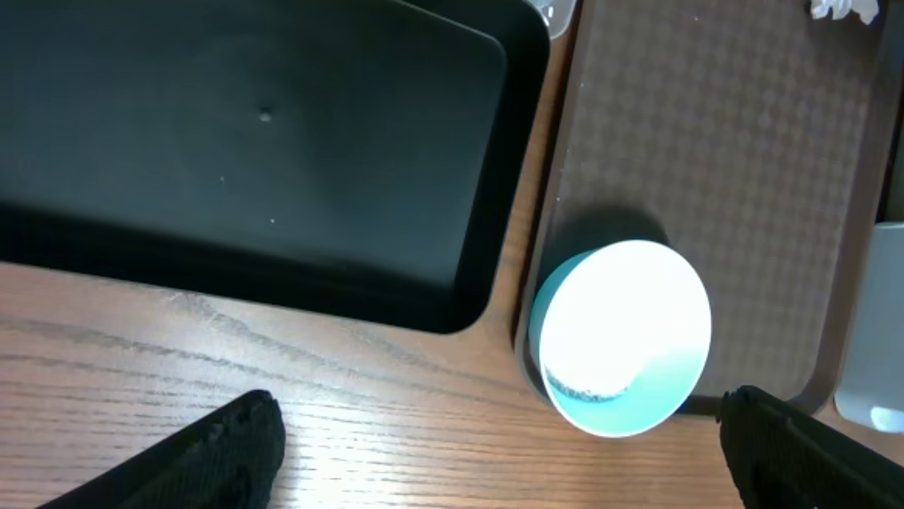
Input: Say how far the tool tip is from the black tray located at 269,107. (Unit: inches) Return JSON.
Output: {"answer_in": 9.1}
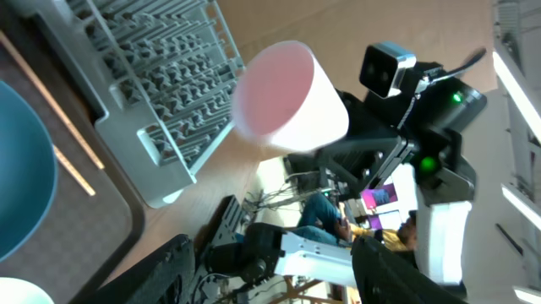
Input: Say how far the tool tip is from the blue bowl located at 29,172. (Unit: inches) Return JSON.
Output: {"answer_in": 12.2}
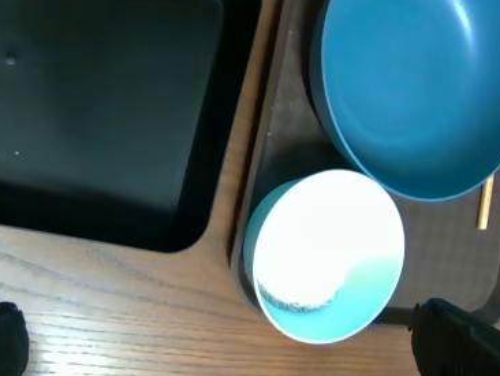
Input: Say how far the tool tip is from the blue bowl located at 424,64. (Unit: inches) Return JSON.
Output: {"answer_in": 13.5}
